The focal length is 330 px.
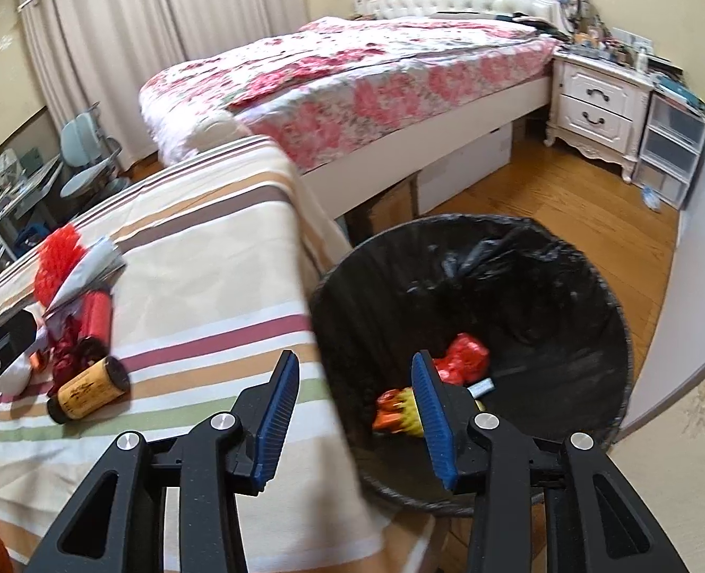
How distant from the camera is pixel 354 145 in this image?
2.514ft

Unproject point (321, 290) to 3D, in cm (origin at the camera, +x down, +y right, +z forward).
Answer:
(0.3, -2.6, 27.6)

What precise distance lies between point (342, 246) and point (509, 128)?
4.096ft

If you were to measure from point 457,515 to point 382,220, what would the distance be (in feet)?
3.13

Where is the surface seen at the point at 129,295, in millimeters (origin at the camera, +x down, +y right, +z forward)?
(8, -171, 209)

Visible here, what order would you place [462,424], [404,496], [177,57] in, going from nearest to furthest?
[462,424] → [404,496] → [177,57]

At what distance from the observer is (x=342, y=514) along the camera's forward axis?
10.9 cm

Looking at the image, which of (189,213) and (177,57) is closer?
(189,213)

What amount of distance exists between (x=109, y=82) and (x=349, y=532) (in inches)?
118.20

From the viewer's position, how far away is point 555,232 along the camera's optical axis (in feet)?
3.36

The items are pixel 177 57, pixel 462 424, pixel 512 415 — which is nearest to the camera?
pixel 462 424

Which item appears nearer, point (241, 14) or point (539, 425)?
point (539, 425)

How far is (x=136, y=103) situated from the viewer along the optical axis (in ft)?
6.32

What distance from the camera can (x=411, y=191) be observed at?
1067mm

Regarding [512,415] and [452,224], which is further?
[452,224]

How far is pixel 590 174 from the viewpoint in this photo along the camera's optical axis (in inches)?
48.44

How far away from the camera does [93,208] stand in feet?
1.21

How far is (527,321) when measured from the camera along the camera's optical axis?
0.30 meters

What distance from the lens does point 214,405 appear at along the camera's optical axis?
0.476 feet

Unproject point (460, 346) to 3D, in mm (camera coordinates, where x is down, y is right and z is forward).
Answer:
(62, 110, 319)

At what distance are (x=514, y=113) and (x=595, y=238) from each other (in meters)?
0.64

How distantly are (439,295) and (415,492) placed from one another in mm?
195

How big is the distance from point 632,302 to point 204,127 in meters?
1.24
